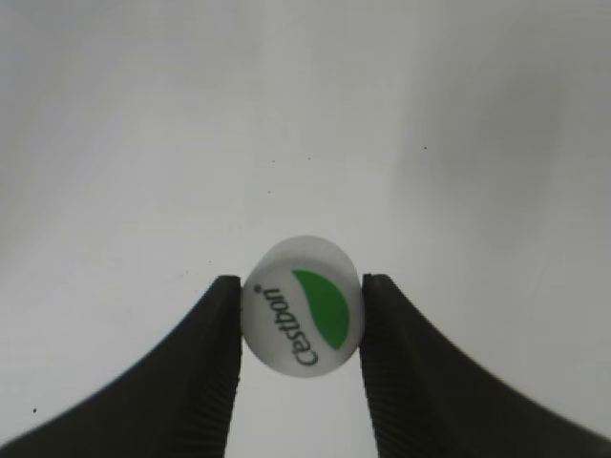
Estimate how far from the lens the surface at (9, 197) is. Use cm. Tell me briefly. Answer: Looks like 18.4cm.
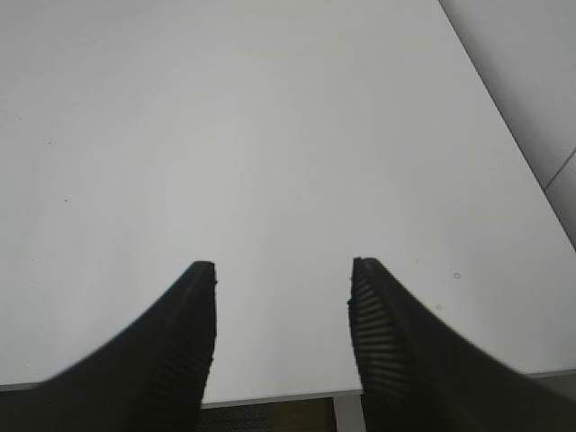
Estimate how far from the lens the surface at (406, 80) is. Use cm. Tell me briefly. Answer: Looks like 51.8cm.
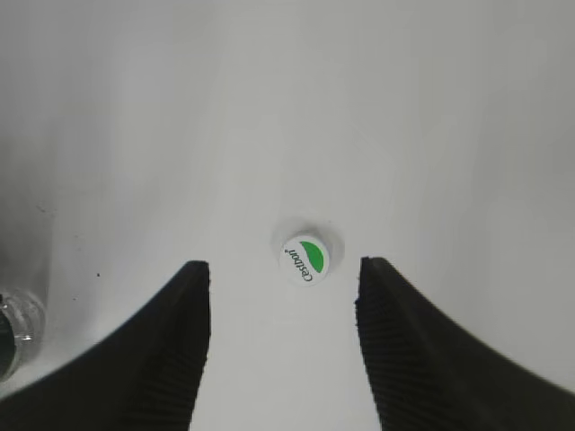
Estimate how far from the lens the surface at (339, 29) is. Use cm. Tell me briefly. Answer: Looks like 26.0cm.
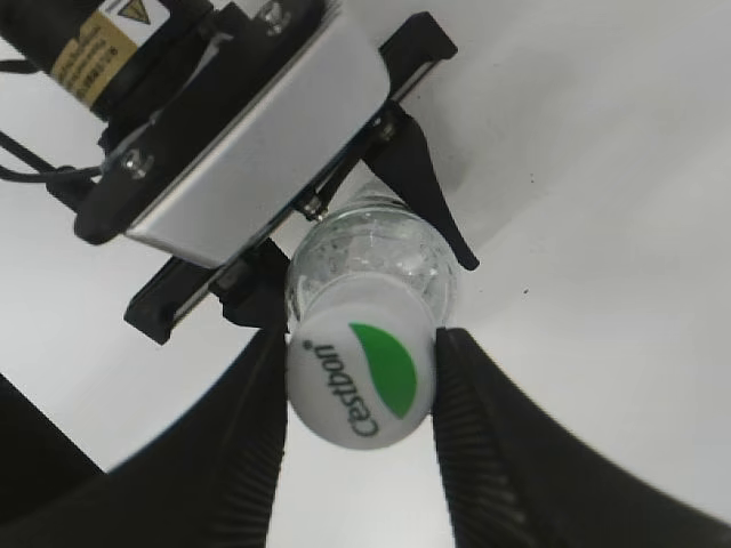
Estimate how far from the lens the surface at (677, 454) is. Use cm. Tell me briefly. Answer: Looks like 29.1cm.
